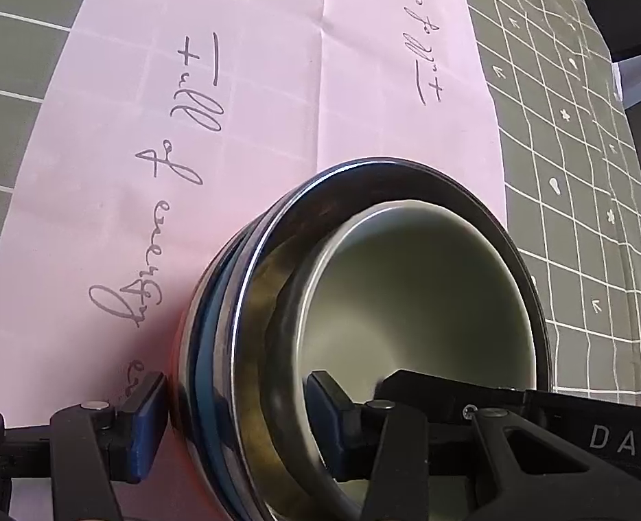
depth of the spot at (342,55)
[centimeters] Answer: 30.9 cm
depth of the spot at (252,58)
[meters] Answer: 0.271 m
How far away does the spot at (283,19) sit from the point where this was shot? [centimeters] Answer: 29.2 cm
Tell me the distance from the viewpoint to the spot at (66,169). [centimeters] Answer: 20.0 cm
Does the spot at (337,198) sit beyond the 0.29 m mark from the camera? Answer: no
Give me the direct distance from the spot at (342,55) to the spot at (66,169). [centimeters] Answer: 18.9 cm
